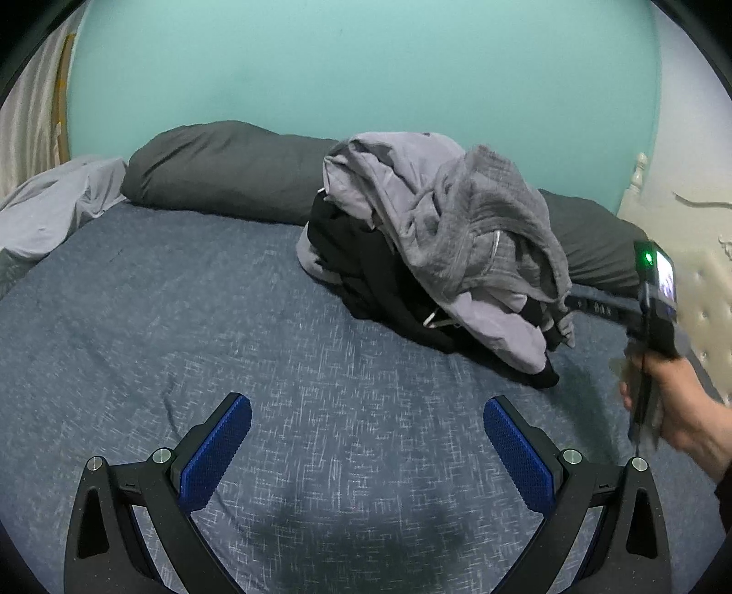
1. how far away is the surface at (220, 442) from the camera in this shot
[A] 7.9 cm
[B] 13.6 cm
A
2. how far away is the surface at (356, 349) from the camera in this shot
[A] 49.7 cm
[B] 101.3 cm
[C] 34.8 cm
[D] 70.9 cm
C
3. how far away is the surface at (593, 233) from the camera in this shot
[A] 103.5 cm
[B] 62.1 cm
B
